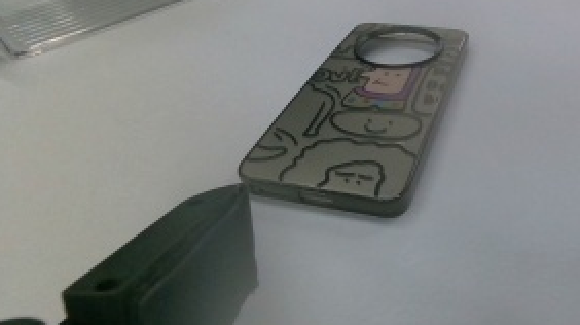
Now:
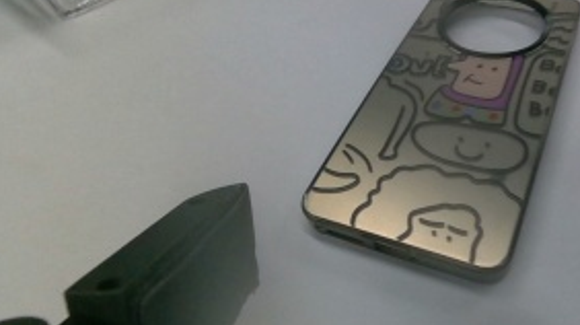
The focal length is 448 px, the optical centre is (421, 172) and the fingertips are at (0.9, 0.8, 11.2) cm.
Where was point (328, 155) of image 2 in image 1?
[261, 136]
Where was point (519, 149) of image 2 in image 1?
[415, 123]
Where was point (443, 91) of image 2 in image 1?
[356, 91]
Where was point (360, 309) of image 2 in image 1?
[287, 243]
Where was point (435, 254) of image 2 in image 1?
[347, 194]
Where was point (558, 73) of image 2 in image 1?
[447, 76]
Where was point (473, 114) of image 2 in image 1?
[379, 104]
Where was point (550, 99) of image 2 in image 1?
[440, 92]
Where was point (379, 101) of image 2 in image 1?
[304, 100]
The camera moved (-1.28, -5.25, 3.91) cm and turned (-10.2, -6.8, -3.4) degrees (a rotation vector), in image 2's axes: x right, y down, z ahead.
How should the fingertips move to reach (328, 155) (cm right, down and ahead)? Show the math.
In image 1: (261, 136)
Lens distortion: small
Corrected for the turn = (261, 136) rotated by (10.2, 6.8, 3.4) degrees = (320, 48)
Disparity in y = 48 - 155 = -107 px
Pixels from centre = 48 - 172 = -124 px
Depth = (focal length * move down - pixels from centre * move ahead) / disparity = (448 * (-5.25) - (-124) * 3.91) / (-107) = (-2352 - (-484.84)) / (-107) = -1867.16 / (-107) = 17.5 cm
Right of the camera = (x - centre x) * depth / focal length = (328 - 421) * 17.5 / 448 = -3.6 cm
Down from the camera = (y - centre y) * depth / focal length = (155 - 172) * 17.5 / 448 = -0.7 cm
From the fingertips = (right, down, depth) - fingertips = (-3.6, -0.7, 17.5) - (0.9, 0.8, 11.2) = (-4.5, -1.5, 6.3) cm
Between the fingers? no
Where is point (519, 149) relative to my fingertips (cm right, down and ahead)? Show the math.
In image 1: (415, 123)
Lens distortion: small
Corrected for the turn = (415, 123) rotated by (10.2, 6.8, 3.4) degrees = (475, 41)
Disparity in y = 41 - 149 = -108 px
Pixels from centre = 41 - 172 = -131 px
Depth = (focal length * move down - pixels from centre * move ahead) / disparity = (448 * (-5.25) - (-131) * 3.91) / (-108) = (-2352 - (-512.21)) / (-108) = -1839.79 / (-108) = 17.0 cm
Right of the camera = (x - centre x) * depth / focal length = (519 - 421) * 17.0 / 448 = 3.7 cm
Down from the camera = (y - centre y) * depth / focal length = (149 - 172) * 17.0 / 448 = -0.9 cm
From the fingertips = (right, down, depth) - fingertips = (3.7, -0.9, 17.0) - (0.9, 0.8, 11.2) = (2.8, -1.7, 5.8) cm
Between the fingers? no
